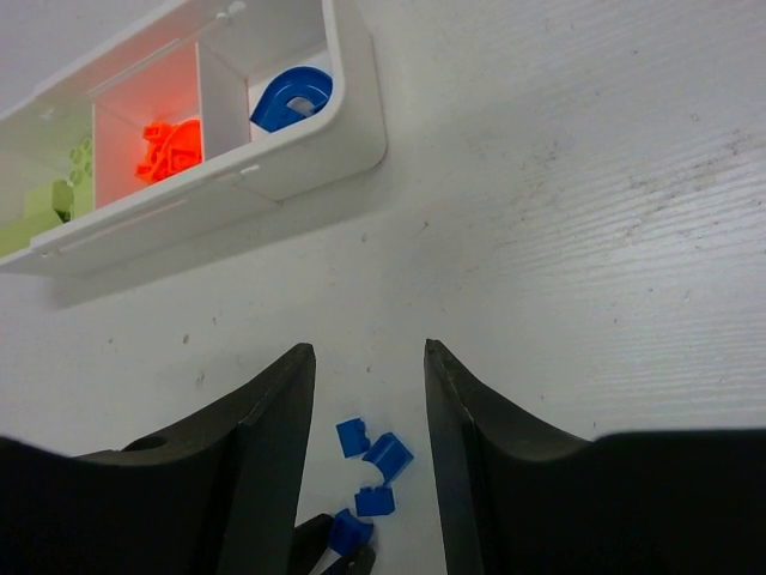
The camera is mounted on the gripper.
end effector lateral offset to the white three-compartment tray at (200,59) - Left 0.089 meters.
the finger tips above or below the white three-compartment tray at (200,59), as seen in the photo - Below.
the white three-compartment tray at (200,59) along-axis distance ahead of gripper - 0.165 meters.
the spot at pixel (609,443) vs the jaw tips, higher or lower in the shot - Lower.
